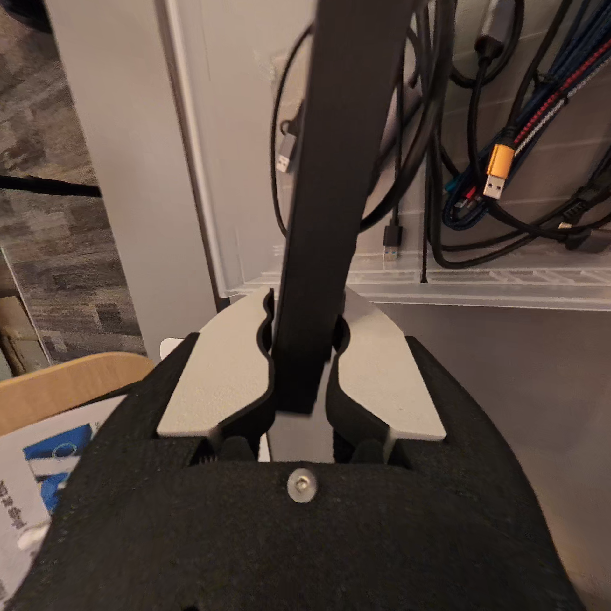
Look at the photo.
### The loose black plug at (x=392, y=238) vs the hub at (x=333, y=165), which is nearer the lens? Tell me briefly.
Looks like the hub.

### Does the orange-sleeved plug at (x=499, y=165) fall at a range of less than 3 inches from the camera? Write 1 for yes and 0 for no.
0

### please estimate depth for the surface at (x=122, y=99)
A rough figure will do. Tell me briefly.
Its depth is about 12 inches.

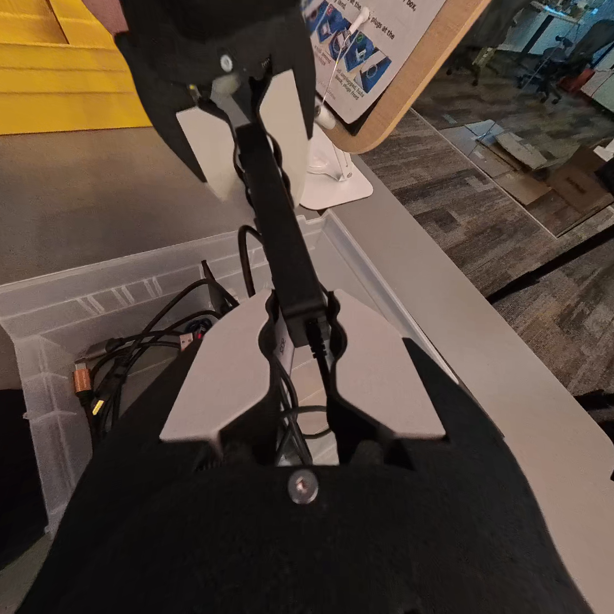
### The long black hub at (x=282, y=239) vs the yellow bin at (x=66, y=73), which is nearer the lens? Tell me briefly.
Looks like the long black hub.

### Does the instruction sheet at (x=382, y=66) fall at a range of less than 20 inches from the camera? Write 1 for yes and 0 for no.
1

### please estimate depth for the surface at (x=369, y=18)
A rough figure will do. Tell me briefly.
Its depth is about 10 inches.

